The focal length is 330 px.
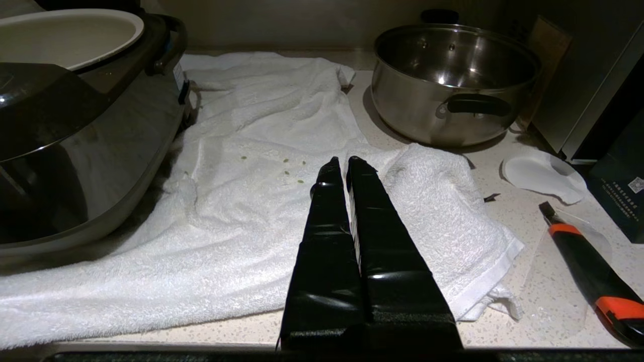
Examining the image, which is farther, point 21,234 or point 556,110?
point 556,110

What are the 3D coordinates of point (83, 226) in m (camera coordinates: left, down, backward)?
(0.234, 0.042, -0.309)

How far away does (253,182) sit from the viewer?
42.5 centimetres

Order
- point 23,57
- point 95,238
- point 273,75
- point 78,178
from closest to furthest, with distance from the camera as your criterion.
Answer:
1. point 78,178
2. point 95,238
3. point 23,57
4. point 273,75

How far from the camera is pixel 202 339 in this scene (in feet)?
0.96

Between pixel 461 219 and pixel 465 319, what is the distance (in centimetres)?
9.6

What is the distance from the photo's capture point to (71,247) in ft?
1.06

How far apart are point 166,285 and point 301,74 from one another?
1.473ft

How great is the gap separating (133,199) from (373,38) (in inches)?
22.24

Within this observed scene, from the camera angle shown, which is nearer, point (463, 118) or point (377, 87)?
point (463, 118)

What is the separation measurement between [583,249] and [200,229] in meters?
0.43

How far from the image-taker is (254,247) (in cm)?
35.3

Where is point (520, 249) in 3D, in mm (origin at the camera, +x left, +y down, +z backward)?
(-210, 73, -354)

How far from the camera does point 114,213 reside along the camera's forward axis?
1.073ft

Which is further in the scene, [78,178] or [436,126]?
[436,126]

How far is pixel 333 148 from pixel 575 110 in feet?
1.10

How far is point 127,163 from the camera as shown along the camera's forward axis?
32.3 centimetres

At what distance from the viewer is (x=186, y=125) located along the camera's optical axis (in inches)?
19.75

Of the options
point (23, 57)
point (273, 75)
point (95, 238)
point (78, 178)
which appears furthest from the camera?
point (273, 75)

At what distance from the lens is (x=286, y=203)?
401 mm

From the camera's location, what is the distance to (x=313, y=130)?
0.52 m

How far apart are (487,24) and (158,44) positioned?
62.0 centimetres

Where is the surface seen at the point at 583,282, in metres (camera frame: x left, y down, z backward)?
(-0.276, 0.108, -0.352)
